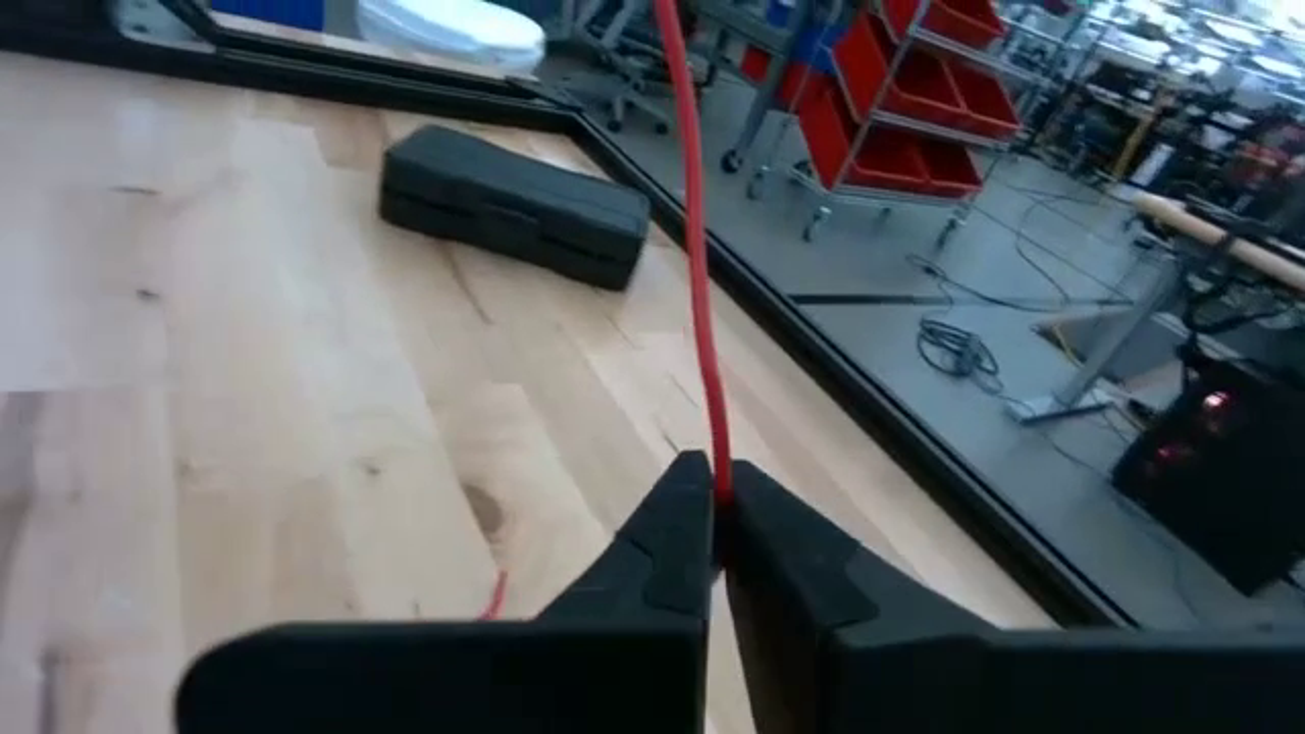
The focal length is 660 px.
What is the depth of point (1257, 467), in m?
1.738
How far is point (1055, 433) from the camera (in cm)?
219.2
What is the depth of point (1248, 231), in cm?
171.6
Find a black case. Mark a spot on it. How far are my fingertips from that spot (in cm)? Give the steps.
Where the fingertips would meet: pixel (720, 483), depth ≈ 10.9 cm
Black case: pixel (470, 192), depth ≈ 37.4 cm
Ahead = object depth − fingertip depth = 37.4 − 10.9 = 26.5 cm
Right of the fingertips ≈ -11.6 cm
Down from the fingertips ≈ -11.9 cm
Total distance = √(ahead² + right² + down²) = √(26.5² + (-11.6)² + (-11.9)²) = 31.3 cm
